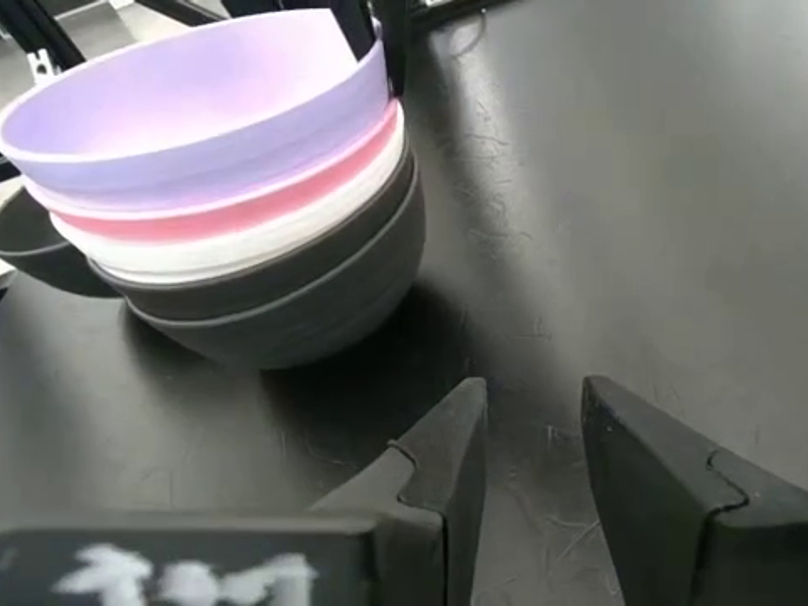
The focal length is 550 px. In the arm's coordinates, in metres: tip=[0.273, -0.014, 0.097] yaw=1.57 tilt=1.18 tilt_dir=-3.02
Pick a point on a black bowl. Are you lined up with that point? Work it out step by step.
Black bowl: pixel (293, 330)
Going straight down, the gripper lands at: (603, 581)
Error right in the image ≈ -0.099 m
Error up in the image ≈ 0.078 m
Image right, in the arm's axes = (cos(yaw), sin(yaw)) = (cos(1.57), sin(1.57)) = (0.001, 1.000)
Image up, in the arm's axes = (-sin(yaw), cos(yaw)) = (-1.000, 0.001)
Move = error right × image right + error up × image up = -0.099 × (0.001, 1.000) + 0.078 × (-1.000, 0.001) = (-0.078, -0.099) m
New position = tip + move = (0.273, -0.014) + (-0.078, -0.099) = (0.195, -0.113) m
Distance to move = √((-0.078)² + (-0.099)²) = 0.126 m
Lined up (within 0.02 m)? 0.126 ≥ 0.02, so no
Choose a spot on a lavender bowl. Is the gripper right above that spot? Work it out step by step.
Lavender bowl: pixel (221, 106)
Going straight down, the gripper lands at: (603, 581)
Error right in the image ≈ -0.143 m
Error up in the image ≈ 0.193 m
Image right, in the arm's axes = (cos(yaw), sin(yaw)) = (cos(1.57), sin(1.57)) = (0.001, 1.000)
Image up, in the arm's axes = (-sin(yaw), cos(yaw)) = (-1.000, 0.001)
Move = error right × image right + error up × image up = -0.143 × (0.001, 1.000) + 0.193 × (-1.000, 0.001) = (-0.193, -0.143) m
New position = tip + move = (0.273, -0.014) + (-0.193, -0.143) = (0.080, -0.157) m
Distance to move = √((-0.193)² + (-0.143)²) = 0.240 m
Lined up (within 0.02 m)? 0.240 ≥ 0.02, so no
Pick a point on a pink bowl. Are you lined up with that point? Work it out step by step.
Pink bowl: pixel (187, 224)
Going straight down, the gripper lands at: (603, 581)
Error right in the image ≈ -0.102 m
Error up in the image ≈ 0.072 m
Image right, in the arm's axes = (cos(yaw), sin(yaw)) = (cos(1.57), sin(1.57)) = (0.001, 1.000)
Image up, in the arm's axes = (-sin(yaw), cos(yaw)) = (-1.000, 0.001)
Move = error right × image right + error up × image up = -0.102 × (0.001, 1.000) + 0.072 × (-1.000, 0.001) = (-0.072, -0.102) m
New position = tip + move = (0.273, -0.014) + (-0.072, -0.102) = (0.201, -0.116) m
Distance to move = √((-0.072)² + (-0.102)²) = 0.125 m
Lined up (within 0.02 m)? 0.125 ≥ 0.02, so no
